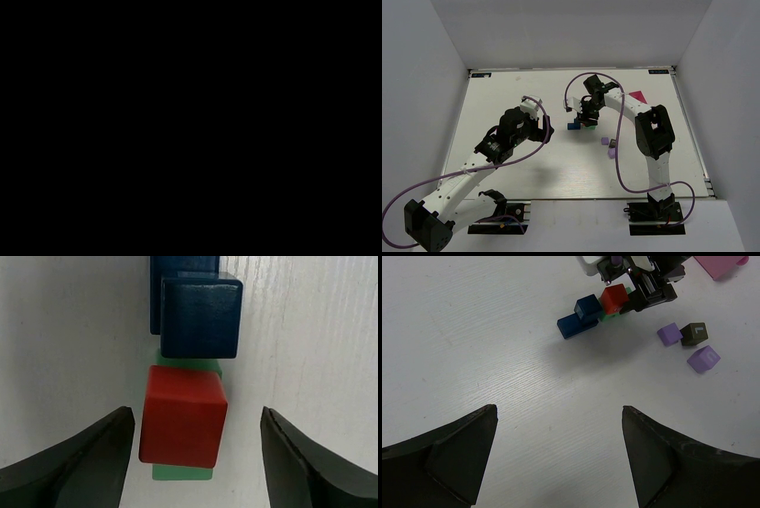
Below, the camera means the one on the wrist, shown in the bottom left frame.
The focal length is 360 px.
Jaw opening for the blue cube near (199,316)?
0.029 m

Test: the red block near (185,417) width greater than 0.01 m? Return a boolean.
true

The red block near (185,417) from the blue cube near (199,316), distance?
0.037 m

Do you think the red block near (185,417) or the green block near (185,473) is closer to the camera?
the red block

